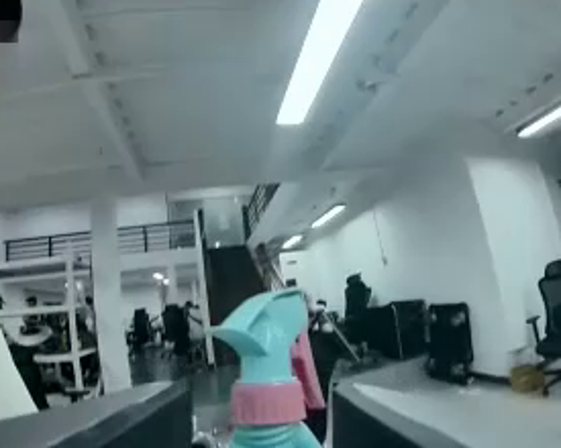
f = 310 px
Input: Guess how far the spot at (13, 92) is from the lens. Report lengths in meters.
Output: 1.65 metres
Input: How much is the distance from the spot at (390, 218) to the spot at (423, 214) in meters?
Output: 0.64 metres
Input: Which is the closer of the two, the spot at (298, 117) or the spot at (162, 15)?
Output: the spot at (162, 15)
Input: How far does the spot at (423, 214) lie from the point of view of this shot in meters?
Output: 3.69 metres
